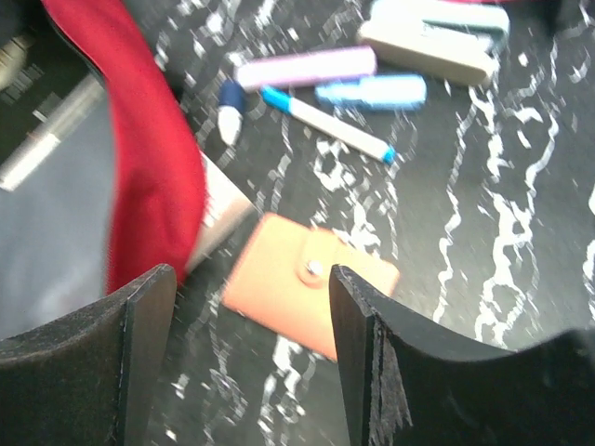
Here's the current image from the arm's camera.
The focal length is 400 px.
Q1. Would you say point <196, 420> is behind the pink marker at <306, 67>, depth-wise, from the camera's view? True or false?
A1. False

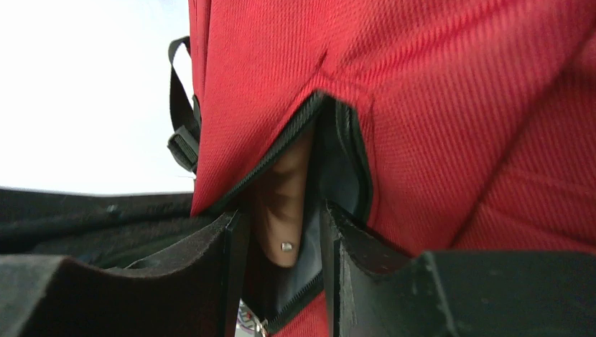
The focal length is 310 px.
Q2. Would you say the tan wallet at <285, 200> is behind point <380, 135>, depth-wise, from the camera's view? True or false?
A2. True

